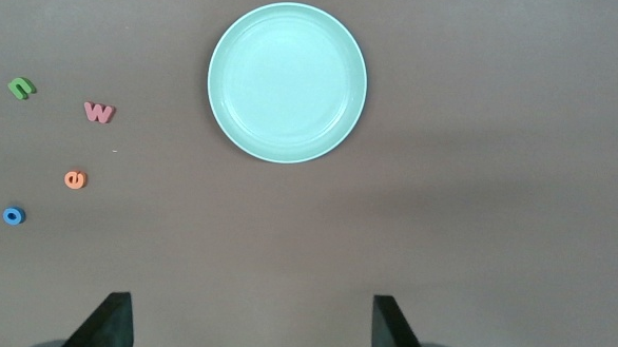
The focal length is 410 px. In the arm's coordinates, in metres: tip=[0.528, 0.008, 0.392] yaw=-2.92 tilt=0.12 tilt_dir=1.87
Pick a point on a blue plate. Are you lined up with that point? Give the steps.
Blue plate: at (286, 74)
Spot straight below the gripper: (268, 132)
Offset right in the image: about 0.024 m
Offset up in the image: about 0.076 m
Image right, in the arm's axes = (cos(yaw), sin(yaw)) = (cos(-2.92), sin(-2.92)) = (-0.976, -0.220)
Image up, in the arm's axes = (-sin(yaw), cos(yaw)) = (0.220, -0.976)
Move = offset right * image right + offset up * image up = 0.024 * (-0.976, -0.220) + 0.076 * (0.220, -0.976) = (-0.007, -0.079) m
Target = tip + move = (0.528, 0.008) + (-0.007, -0.079) = (0.521, -0.071) m
Length of the move = sqrt((-0.007)^2 + (-0.079)^2) = 0.079 m
Lined up (within 0.02 m)? 0.079 >= 0.02, so no
